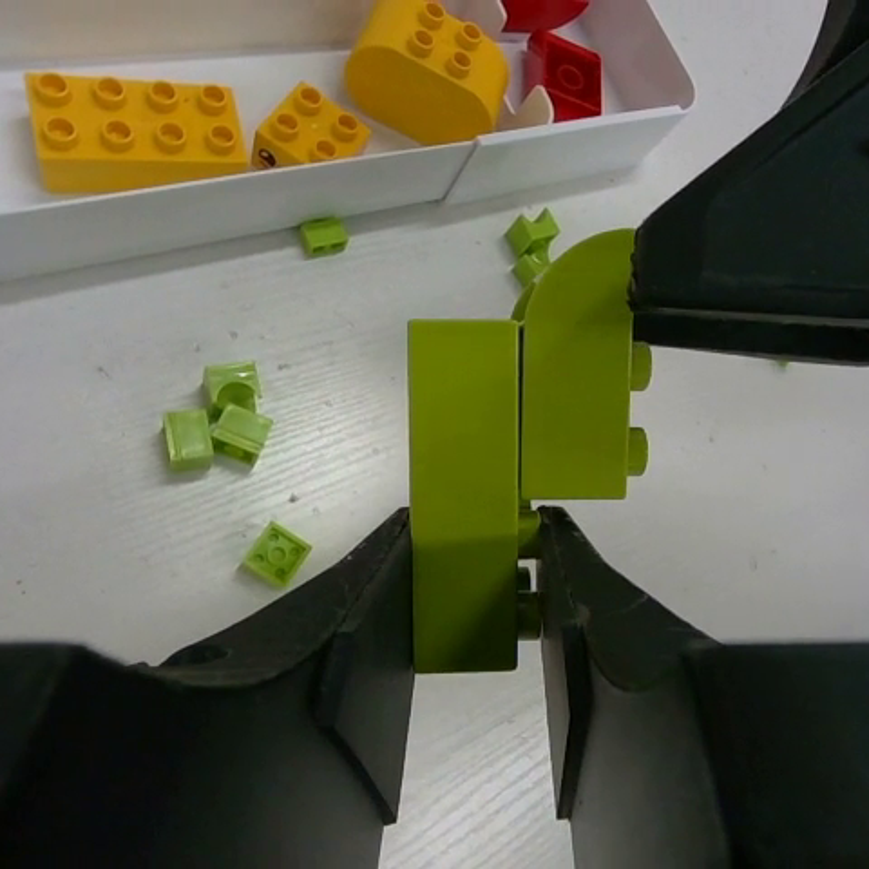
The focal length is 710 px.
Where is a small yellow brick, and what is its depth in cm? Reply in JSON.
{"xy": [109, 134], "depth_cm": 22.9}
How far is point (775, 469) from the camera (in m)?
0.35
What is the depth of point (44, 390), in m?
0.22
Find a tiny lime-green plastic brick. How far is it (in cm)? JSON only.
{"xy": [279, 553], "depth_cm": 22.5}
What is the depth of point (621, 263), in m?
0.12
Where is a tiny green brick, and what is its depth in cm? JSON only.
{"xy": [185, 426], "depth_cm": 22.1}
